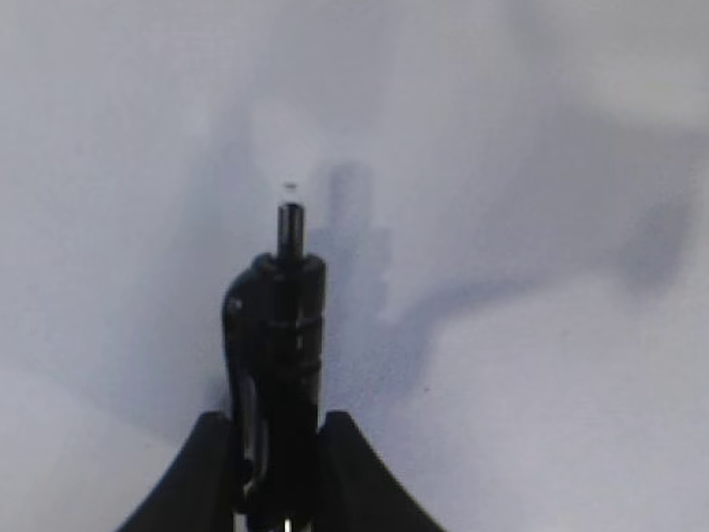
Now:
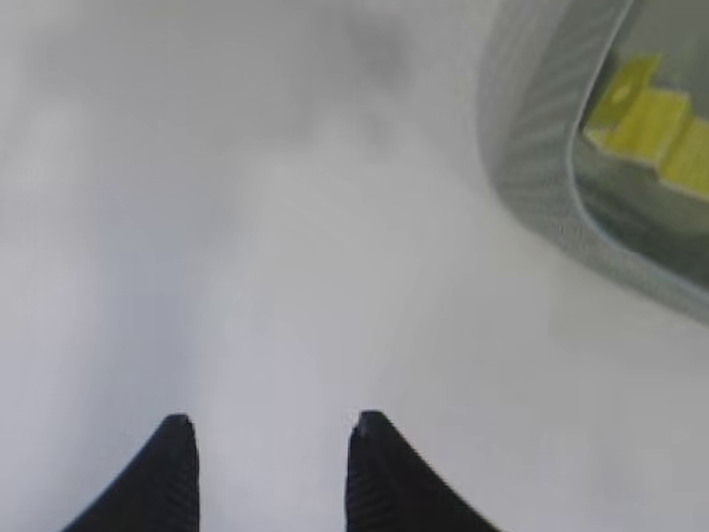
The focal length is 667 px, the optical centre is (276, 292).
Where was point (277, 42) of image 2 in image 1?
out of view
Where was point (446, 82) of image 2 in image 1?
out of view
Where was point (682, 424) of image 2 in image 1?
out of view
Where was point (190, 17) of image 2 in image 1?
out of view
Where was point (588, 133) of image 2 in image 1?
out of view
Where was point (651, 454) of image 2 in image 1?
out of view
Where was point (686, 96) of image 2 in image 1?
out of view
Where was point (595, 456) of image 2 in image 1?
out of view
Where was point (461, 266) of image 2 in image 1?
out of view
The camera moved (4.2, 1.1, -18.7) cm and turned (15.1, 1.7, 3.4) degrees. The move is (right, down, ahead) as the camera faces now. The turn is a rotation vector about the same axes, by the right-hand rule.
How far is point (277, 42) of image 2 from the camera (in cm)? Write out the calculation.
Match in image 1: out of view, so can't triangulate
Depth by eye ≈ 30.3 cm
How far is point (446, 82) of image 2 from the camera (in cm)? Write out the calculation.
Match in image 1: out of view, so can't triangulate
Depth by eye ≈ 30.9 cm
